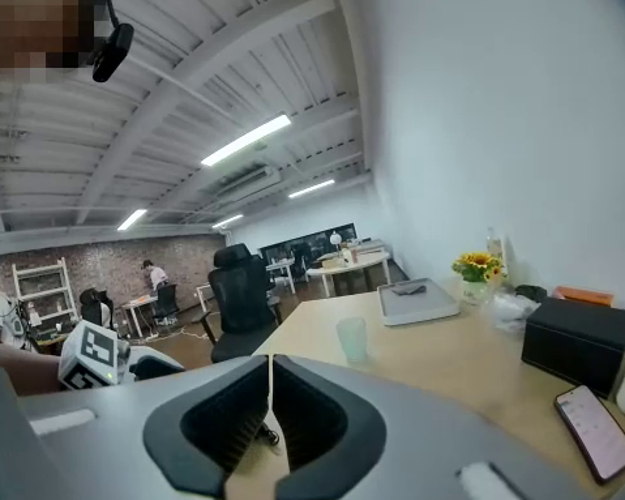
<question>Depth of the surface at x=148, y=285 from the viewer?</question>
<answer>152.9 inches</answer>
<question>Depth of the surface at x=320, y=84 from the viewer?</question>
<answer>86.8 inches</answer>
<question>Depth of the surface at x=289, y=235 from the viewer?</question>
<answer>194.6 inches</answer>
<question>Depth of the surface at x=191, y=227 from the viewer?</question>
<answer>187.4 inches</answer>
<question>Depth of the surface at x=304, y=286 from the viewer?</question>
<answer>191.5 inches</answer>
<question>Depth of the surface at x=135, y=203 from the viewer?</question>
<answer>129.3 inches</answer>
